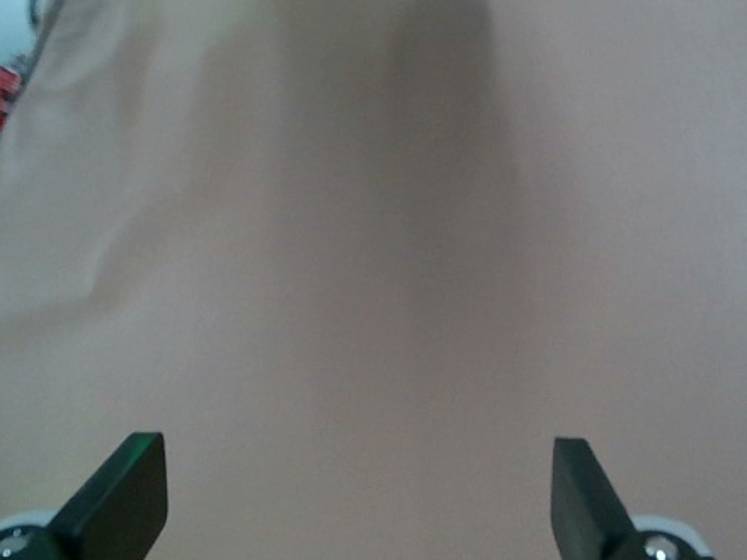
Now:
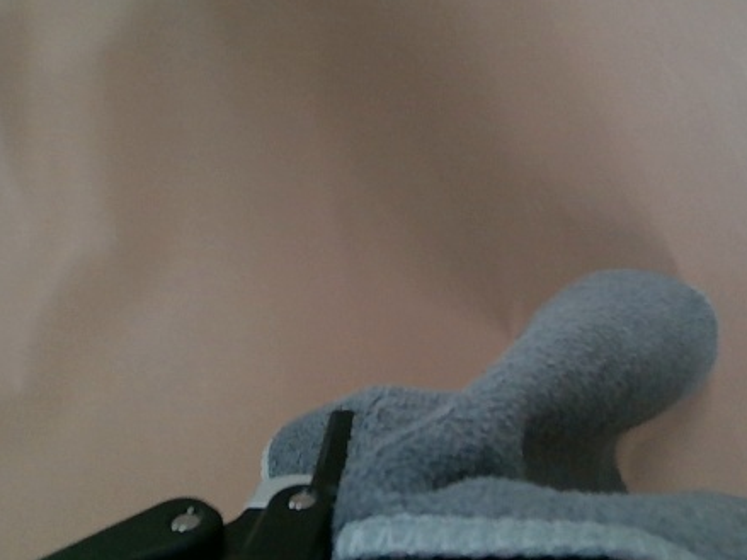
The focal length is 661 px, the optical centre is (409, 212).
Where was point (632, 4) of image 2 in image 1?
[573, 33]
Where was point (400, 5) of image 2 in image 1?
[421, 31]
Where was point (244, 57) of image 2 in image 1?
[307, 60]
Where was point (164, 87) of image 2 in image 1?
[245, 79]
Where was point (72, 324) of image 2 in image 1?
[141, 239]
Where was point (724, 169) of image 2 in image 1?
[618, 135]
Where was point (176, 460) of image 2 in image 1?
[200, 335]
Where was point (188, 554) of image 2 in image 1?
on the gripper
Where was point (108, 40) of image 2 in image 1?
[211, 47]
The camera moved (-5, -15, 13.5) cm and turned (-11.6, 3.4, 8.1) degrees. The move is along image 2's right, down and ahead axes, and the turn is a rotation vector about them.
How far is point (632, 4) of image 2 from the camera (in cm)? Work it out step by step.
Same point in image 1: (573, 33)
Lens distortion: small
With the camera's turn undone = (573, 33) rotated by (11.6, -3.4, -8.1) degrees = (505, -138)
Disparity in y = -138 − 4 = -142 px
Pixels from centre = -138 − 212 = -350 px
Depth = (focal length × move down − pixels from centre × move ahead) / disparity = (661 × (-15) − (-350) × 13.5) / (-142) = (-9915 − (-4725)) / (-142) = -5190 / (-142) = 36.5 cm
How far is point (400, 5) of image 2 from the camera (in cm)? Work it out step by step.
Same point in image 1: (421, 31)
Lens distortion: small
With the camera's turn undone = (421, 31) rotated by (11.6, -3.4, -8.1) degrees = (343, -121)
Disparity in y = -121 − 5 = -126 px
Pixels from centre = -121 − 212 = -333 px
Depth = (focal length × move down − pixels from centre × move ahead) / disparity = (661 × (-15) − (-333) × 13.5) / (-126) = (-9915 − (-4495.5)) / (-126) = -5419.5 / (-126) = 43.0 cm
